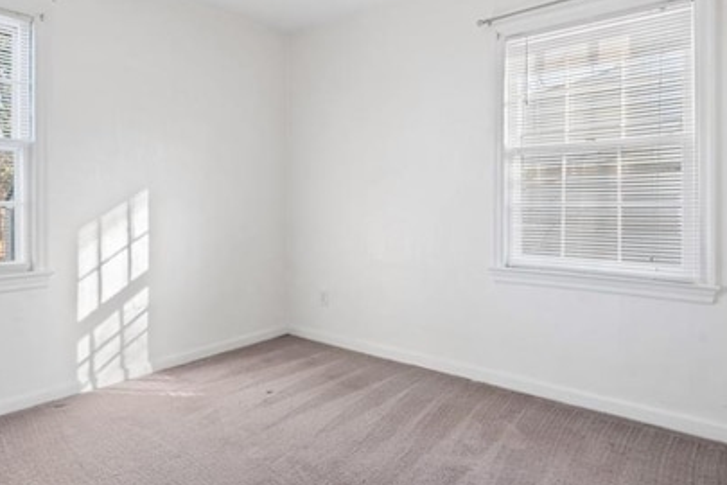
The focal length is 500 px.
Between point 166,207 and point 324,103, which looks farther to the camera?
point 324,103

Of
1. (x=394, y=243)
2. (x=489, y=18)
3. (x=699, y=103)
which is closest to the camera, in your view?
(x=699, y=103)

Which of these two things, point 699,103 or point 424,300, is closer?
point 699,103

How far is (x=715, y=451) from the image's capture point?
2.72 meters

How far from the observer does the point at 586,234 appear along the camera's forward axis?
10.3ft

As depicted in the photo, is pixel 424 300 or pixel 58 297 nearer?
pixel 58 297

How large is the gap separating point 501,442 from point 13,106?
3238 mm

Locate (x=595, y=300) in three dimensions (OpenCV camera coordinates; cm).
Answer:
(132, 32, 312)

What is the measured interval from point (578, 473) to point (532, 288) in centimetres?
114

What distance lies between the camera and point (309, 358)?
12.8 ft

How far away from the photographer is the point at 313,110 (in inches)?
169

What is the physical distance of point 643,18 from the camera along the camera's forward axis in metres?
2.87

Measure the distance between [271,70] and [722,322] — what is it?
11.6 feet

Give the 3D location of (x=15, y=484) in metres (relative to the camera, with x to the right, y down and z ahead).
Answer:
(-1.50, 1.03, 2.10)

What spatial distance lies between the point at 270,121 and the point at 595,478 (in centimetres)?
335

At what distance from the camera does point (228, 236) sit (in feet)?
13.2

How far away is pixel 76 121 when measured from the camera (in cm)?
291

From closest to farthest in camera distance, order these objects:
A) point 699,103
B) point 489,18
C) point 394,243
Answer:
1. point 699,103
2. point 489,18
3. point 394,243

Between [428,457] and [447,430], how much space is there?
0.32m

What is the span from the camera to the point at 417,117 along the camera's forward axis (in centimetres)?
370

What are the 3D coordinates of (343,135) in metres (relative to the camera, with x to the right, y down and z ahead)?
(-0.18, -0.89, 4.12)

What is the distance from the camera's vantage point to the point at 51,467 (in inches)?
88.1

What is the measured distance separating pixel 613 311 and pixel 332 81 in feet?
8.63
